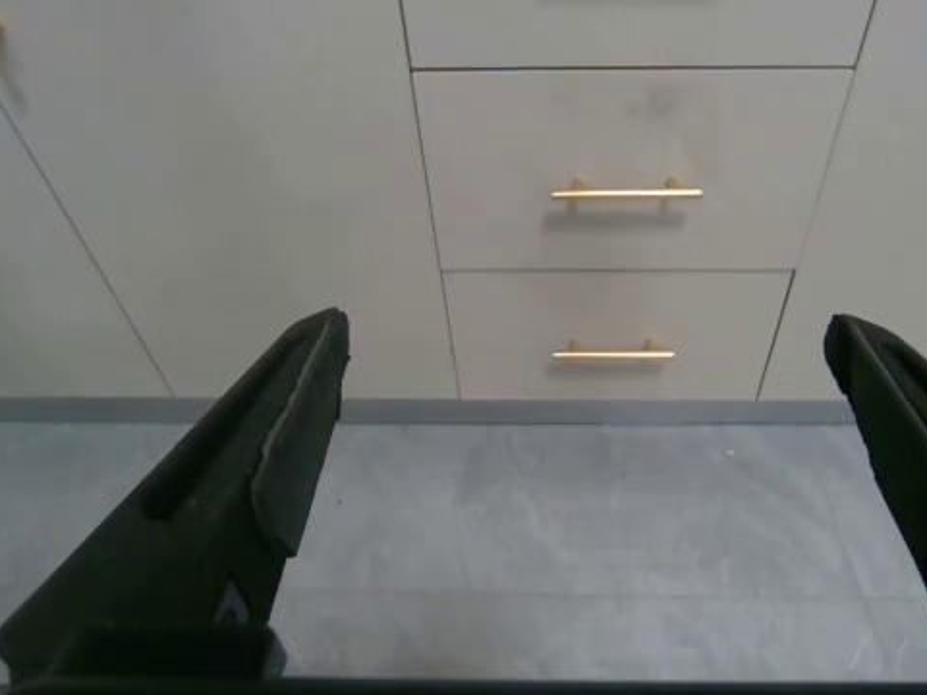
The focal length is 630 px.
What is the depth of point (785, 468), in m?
0.876
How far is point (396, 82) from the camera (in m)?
0.566
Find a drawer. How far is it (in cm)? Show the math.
Location: (705, 315)
Edges: (454, 335), (773, 335)
Apparent size = 773 − 454 = 319 px
True size ≈ 38.2 cm
Distance = focal length × true size / apparent size = 630 × 38.2 / 319 = 75.4 cm
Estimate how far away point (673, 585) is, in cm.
75.4
